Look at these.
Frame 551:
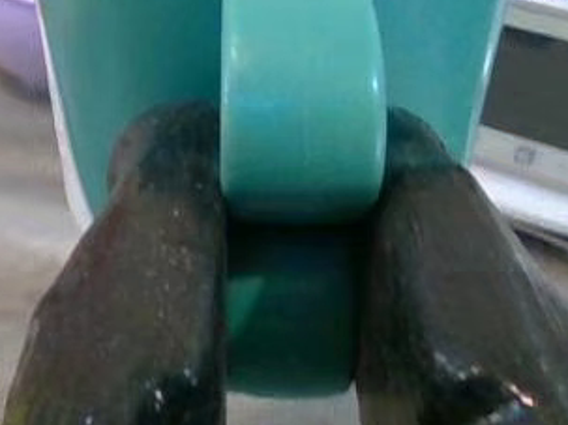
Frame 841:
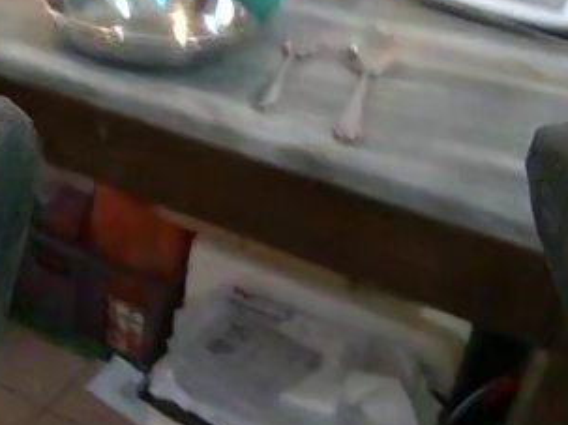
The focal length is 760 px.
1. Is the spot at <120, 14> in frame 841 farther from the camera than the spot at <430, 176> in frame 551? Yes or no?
Yes.
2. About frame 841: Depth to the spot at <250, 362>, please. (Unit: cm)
96.1
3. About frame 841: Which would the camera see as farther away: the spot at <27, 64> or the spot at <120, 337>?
spot at <120, 337>
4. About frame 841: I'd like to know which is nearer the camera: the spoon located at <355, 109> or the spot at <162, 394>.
spoon located at <355, 109>
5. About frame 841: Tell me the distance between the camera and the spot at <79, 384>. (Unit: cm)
122.9
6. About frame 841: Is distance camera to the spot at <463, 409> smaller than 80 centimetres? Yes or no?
No.
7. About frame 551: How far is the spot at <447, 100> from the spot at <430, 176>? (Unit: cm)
4.3
